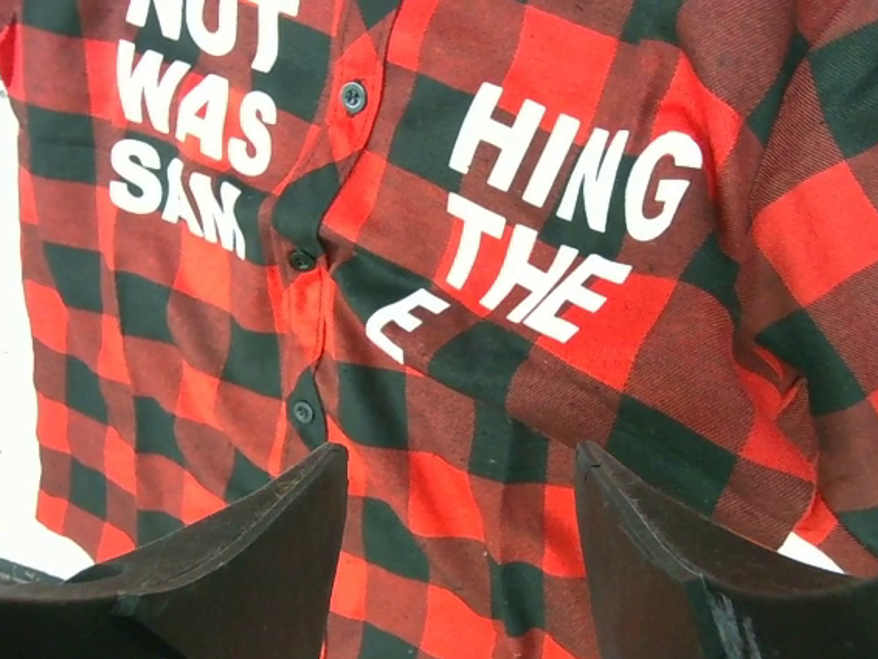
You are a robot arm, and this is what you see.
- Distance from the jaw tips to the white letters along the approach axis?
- 4.6 in
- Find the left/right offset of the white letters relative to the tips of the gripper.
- right: 1.9 in
